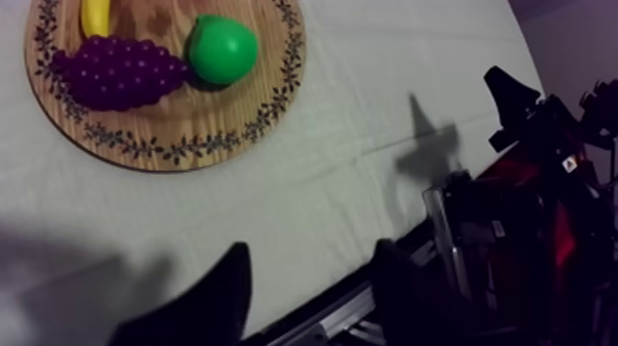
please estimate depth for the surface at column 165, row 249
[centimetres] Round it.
about 32 centimetres
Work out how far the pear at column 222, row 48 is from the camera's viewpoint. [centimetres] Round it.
about 32 centimetres
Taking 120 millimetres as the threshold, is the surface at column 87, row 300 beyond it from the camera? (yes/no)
yes
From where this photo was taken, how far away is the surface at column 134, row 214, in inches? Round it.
about 12 inches
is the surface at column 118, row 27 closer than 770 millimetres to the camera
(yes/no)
yes
